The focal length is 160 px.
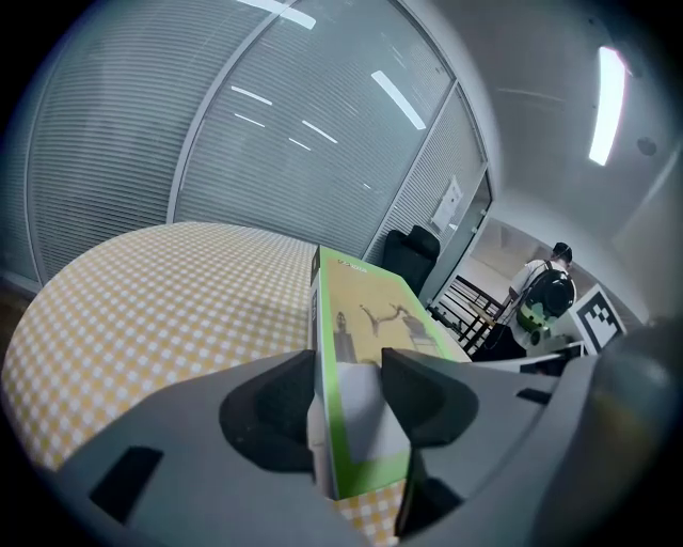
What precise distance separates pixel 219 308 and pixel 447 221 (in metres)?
1.84

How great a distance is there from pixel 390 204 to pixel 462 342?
2.74m

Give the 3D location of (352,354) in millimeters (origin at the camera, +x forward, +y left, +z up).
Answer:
(103, -6, -56)

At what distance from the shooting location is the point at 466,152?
3.516 ft

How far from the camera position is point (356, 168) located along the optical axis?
0.76 m

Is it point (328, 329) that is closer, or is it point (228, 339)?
point (328, 329)

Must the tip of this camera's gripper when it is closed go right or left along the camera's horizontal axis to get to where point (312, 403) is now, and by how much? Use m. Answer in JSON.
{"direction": "left", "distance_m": 0.028}

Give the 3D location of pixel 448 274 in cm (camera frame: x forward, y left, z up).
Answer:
(236.6, -170.5, -2.3)

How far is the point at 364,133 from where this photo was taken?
66.6 centimetres

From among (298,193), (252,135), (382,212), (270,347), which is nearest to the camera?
(270,347)

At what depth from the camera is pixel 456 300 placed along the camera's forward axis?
8.345 ft

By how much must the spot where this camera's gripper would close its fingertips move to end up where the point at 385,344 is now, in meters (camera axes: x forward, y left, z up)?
(0.008, -0.025, -0.003)

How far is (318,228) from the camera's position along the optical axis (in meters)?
0.85

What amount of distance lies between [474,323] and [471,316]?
1.021ft

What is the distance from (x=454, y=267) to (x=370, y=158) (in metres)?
2.35

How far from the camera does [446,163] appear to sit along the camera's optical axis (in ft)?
3.38

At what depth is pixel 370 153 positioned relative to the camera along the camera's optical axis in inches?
29.37

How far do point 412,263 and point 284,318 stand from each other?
1105 mm

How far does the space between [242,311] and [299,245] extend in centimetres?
46.2

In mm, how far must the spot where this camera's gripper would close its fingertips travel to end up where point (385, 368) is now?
26

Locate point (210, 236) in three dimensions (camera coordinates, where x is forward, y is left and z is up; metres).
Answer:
(0.363, 0.368, 0.099)

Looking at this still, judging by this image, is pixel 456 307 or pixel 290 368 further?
pixel 456 307

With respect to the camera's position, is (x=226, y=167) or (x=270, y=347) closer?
(x=270, y=347)

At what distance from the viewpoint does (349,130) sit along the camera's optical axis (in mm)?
632

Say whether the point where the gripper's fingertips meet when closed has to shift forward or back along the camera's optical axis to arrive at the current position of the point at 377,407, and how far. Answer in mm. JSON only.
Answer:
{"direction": "back", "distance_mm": 28}

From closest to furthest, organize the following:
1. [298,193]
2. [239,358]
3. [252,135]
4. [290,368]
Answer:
[290,368] < [239,358] < [252,135] < [298,193]

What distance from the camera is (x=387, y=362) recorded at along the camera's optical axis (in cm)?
9.1
